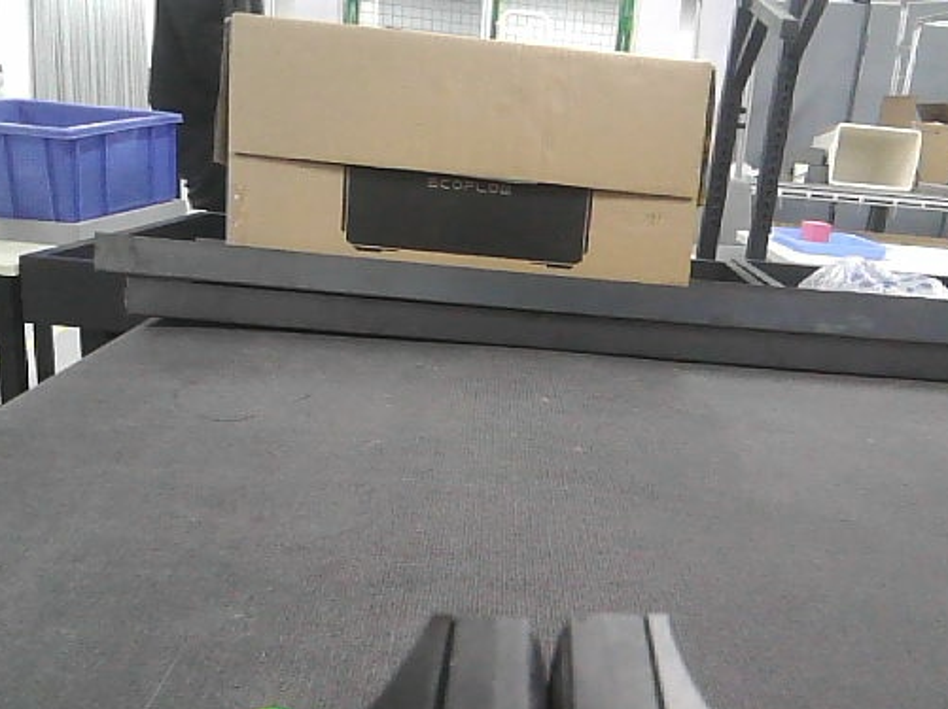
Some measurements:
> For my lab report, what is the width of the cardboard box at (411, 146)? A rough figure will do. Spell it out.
twenty-one centimetres
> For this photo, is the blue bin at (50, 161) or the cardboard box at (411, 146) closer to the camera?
the cardboard box
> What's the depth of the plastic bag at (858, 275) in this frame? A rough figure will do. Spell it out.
one hundred seventy-one centimetres
